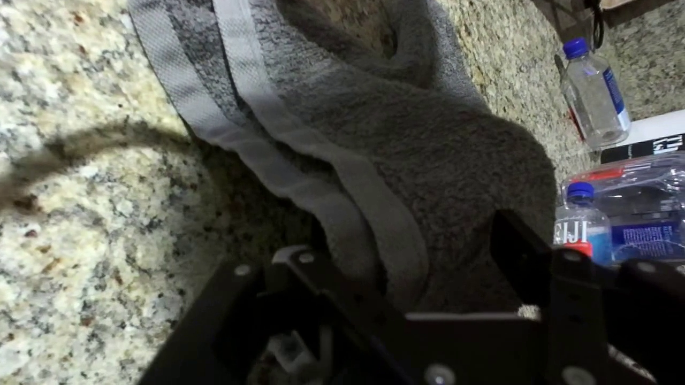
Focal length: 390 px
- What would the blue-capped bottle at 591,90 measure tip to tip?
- 17.9 centimetres.
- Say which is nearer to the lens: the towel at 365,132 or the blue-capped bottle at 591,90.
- The towel.
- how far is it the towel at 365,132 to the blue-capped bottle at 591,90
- 58.6 centimetres.
